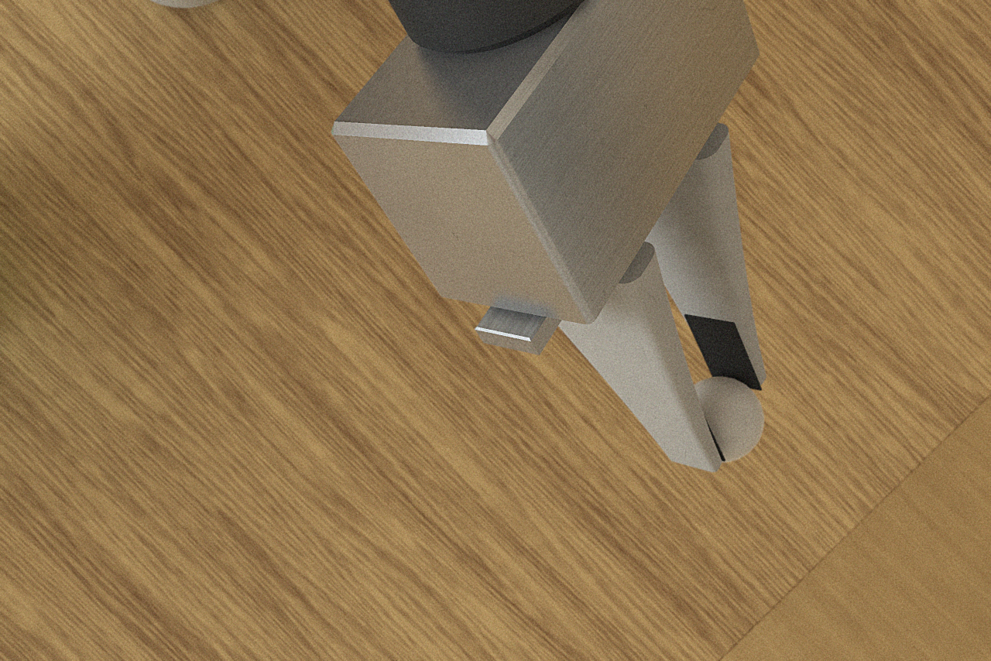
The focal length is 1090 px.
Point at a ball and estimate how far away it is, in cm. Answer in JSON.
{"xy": [731, 415], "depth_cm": 32.5}
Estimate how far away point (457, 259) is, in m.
0.244
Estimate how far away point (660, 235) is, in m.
0.303
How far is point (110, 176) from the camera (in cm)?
66.4
